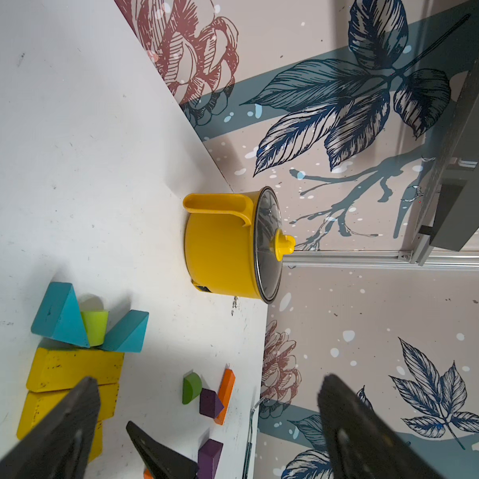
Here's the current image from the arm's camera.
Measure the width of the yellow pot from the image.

approximately 17.1 cm

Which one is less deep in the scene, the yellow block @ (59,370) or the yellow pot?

the yellow block

